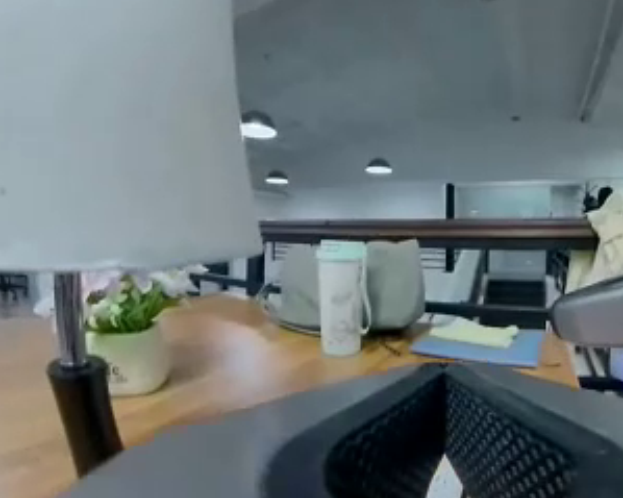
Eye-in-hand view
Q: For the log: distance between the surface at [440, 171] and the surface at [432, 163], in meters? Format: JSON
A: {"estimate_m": 0.240}
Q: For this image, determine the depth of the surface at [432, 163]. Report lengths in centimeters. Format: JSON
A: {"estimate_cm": 570.2}
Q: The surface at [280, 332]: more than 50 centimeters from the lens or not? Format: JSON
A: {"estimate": true}
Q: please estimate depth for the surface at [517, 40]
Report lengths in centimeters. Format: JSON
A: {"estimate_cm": 256.2}
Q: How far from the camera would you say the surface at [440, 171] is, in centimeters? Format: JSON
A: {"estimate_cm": 565.9}
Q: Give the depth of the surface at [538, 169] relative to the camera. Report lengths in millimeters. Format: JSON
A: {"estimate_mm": 4572}
